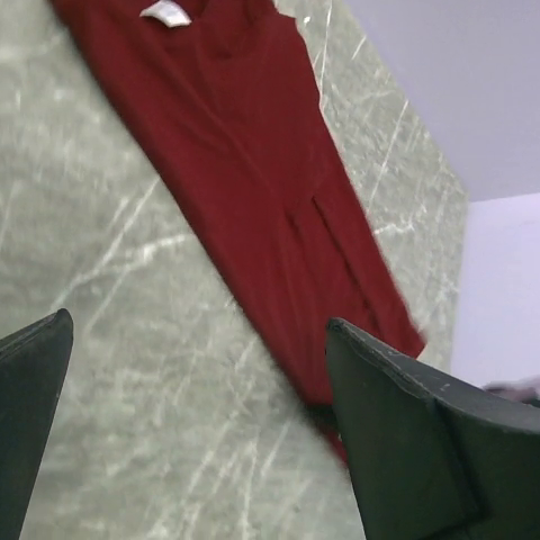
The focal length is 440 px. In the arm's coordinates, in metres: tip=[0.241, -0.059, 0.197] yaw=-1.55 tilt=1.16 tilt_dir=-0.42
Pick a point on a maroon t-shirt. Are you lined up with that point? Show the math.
Maroon t-shirt: pixel (214, 95)
Going straight down, the gripper lands at: (4, 316)
Offset right in the image ≈ 0.160 m
Offset up in the image ≈ 0.200 m
Image right, in the arm's axes = (cos(yaw), sin(yaw)) = (cos(-1.55), sin(-1.55)) = (0.021, -1.000)
Image up, in the arm's axes = (-sin(yaw), cos(yaw)) = (1.000, 0.021)
Move = offset right × image right + offset up × image up = 0.160 × (0.021, -1.000) + 0.200 × (1.000, 0.021) = (0.203, -0.156) m
Target = tip + move = (0.241, -0.059) + (0.203, -0.156) = (0.444, -0.215) m
Length of the move = √(0.203² + (-0.156)²) = 0.256 m
Lined up (within 0.02 m)? 0.256 ≥ 0.02, so no
